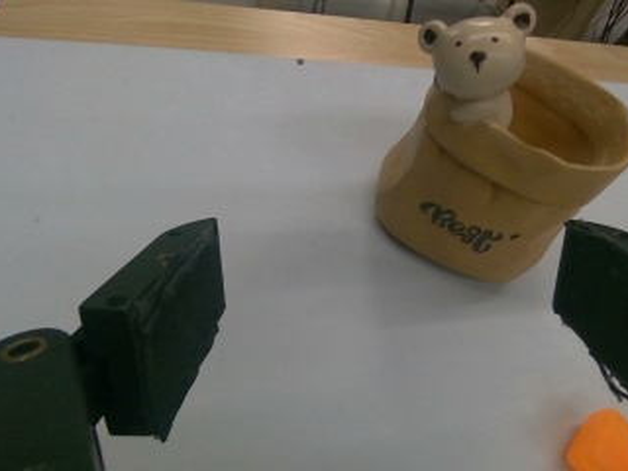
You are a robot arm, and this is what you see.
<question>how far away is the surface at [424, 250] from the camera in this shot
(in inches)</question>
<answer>roughly 7.4 in</answer>
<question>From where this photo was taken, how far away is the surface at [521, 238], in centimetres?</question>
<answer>roughly 16.4 cm</answer>
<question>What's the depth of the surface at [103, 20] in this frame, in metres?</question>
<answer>roughly 0.312 m</answer>
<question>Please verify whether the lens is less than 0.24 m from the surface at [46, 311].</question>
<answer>yep</answer>
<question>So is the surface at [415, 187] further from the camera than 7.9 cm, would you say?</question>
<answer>yep</answer>
